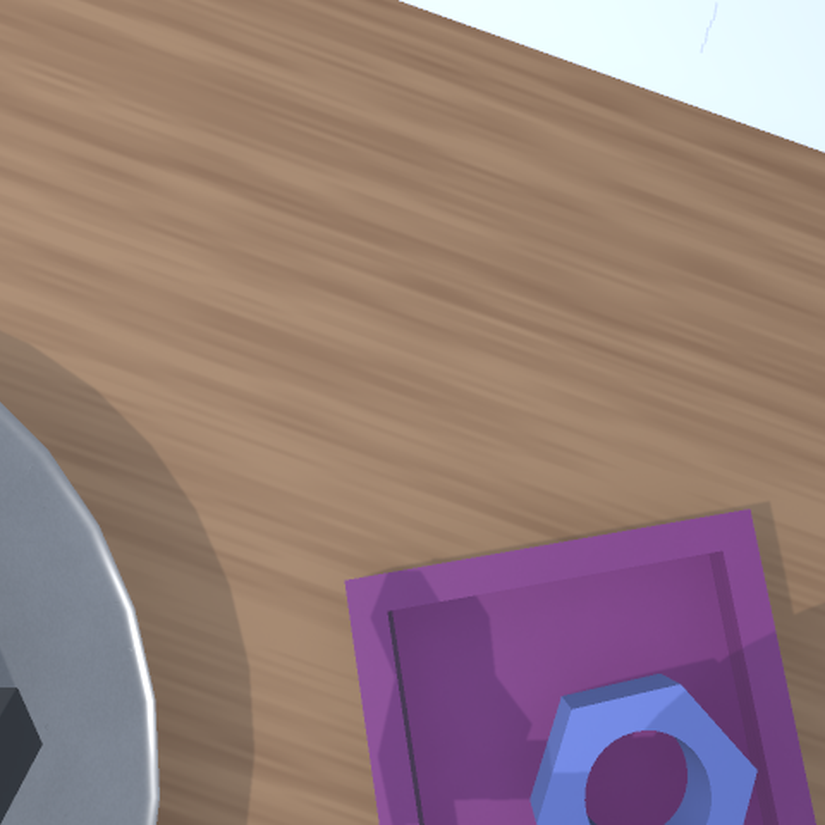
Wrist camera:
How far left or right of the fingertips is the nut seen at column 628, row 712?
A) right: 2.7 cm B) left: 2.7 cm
A) right: 2.7 cm
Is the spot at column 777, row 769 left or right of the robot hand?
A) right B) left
A) right
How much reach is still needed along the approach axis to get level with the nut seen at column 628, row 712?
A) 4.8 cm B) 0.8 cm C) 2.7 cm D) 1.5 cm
A) 4.8 cm
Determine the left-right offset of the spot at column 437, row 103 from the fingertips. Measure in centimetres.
left: 1.5 cm
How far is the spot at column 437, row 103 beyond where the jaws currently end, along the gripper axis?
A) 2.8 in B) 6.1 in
B) 6.1 in
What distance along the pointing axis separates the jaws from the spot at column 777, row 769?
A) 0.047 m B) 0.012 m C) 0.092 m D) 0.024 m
A) 0.047 m
